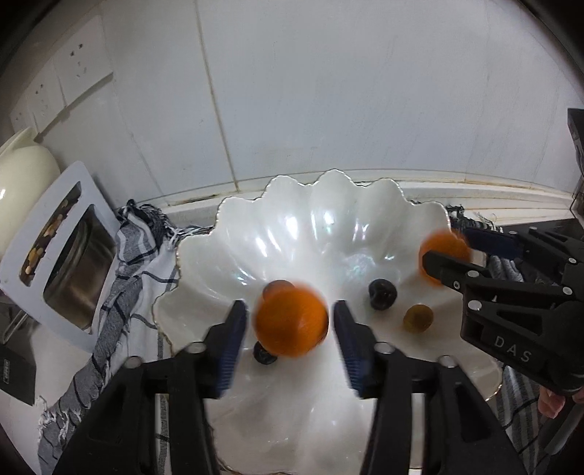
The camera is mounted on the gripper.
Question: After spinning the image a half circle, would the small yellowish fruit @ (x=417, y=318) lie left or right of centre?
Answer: left

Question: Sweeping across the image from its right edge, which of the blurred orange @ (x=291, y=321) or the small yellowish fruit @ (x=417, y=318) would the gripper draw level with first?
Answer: the small yellowish fruit

